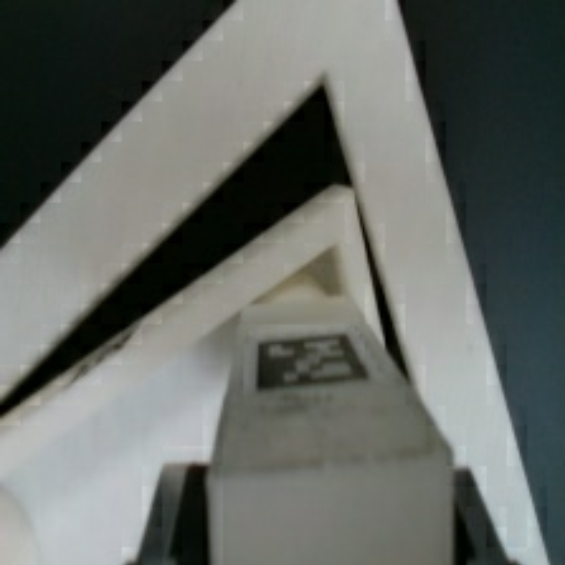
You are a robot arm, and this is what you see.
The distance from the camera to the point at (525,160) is 127 millimetres.
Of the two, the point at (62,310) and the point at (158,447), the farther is the point at (158,447).
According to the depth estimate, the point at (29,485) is 146 millimetres from the camera.
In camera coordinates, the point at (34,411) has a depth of 121 millimetres.
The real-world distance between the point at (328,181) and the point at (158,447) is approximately 78 millimetres.
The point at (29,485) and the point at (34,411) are 36 millimetres apart.
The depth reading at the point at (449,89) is 126 millimetres.
